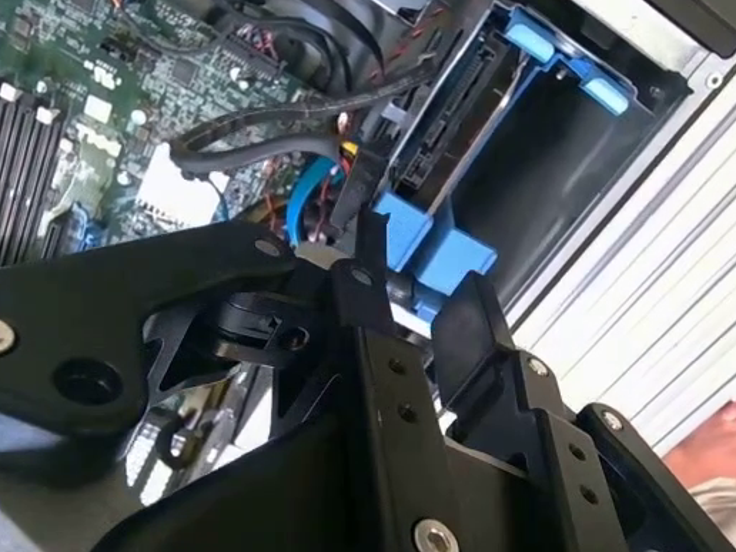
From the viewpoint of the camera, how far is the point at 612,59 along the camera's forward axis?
0.18 m

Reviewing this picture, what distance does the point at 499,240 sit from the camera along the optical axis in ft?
0.85

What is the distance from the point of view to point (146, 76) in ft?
1.08

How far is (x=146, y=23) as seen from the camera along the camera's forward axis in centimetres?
31.6

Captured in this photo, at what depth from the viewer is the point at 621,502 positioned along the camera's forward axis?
0.336 ft

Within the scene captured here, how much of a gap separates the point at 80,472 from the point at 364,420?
1.39 inches

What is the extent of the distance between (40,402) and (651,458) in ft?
0.34

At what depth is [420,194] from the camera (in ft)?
0.70

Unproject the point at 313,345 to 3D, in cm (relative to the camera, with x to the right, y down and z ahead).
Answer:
(-1.0, 1.4, 10.9)

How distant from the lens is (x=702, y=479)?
66.0cm

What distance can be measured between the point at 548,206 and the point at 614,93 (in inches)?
2.45

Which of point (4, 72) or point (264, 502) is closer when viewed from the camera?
point (264, 502)

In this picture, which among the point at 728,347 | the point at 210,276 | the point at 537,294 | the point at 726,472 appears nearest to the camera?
the point at 210,276

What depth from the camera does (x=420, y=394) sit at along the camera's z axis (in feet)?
0.29

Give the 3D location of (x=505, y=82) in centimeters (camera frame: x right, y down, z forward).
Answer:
(4.7, -6.6, 19.2)

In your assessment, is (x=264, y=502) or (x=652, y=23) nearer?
(x=264, y=502)

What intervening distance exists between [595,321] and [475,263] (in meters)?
0.23

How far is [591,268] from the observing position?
388 mm

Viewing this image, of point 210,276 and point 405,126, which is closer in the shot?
point 210,276

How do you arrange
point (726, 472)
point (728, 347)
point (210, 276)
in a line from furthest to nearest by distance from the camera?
point (726, 472)
point (728, 347)
point (210, 276)

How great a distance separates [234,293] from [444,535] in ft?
0.18

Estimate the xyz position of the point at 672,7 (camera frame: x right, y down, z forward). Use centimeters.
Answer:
(8.9, -7.8, 16.0)

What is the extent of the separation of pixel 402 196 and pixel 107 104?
0.22 metres
